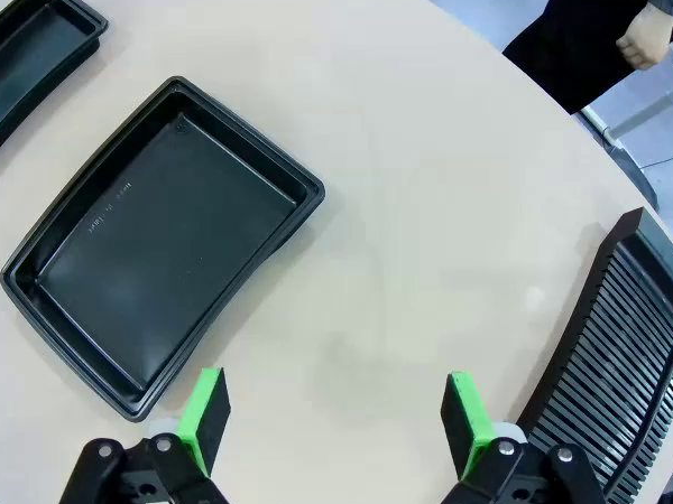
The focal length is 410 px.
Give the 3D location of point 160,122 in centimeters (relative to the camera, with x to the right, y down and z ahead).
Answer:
(-12.5, -9.4, 25.9)

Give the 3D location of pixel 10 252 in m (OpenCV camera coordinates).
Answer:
(-0.245, -0.002, 0.231)

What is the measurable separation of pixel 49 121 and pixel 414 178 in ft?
0.973

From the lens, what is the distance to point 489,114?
32.0 cm

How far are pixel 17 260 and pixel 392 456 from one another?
28.8 centimetres

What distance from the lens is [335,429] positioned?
9.83 inches

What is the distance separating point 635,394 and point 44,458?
0.486 meters

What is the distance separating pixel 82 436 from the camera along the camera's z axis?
21.7 centimetres

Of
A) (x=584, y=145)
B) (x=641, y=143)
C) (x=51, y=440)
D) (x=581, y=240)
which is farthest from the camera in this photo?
(x=641, y=143)

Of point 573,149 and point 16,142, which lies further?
point 573,149

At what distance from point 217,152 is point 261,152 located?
4.2cm

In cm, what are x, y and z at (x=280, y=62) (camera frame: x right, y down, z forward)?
(-4.4, -15.2, 29.5)

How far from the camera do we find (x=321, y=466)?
0.796 ft

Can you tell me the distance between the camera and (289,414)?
0.809ft

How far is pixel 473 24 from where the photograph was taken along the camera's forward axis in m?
1.419

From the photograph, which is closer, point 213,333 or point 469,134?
point 213,333

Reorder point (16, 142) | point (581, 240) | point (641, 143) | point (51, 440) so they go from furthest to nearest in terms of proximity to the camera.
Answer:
point (641, 143) > point (581, 240) > point (16, 142) > point (51, 440)

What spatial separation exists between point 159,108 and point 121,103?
52 millimetres

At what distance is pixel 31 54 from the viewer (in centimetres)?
26.0

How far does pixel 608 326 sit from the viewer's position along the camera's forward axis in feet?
0.915

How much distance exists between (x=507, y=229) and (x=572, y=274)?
0.077 metres

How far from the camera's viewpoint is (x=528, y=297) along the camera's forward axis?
0.960ft
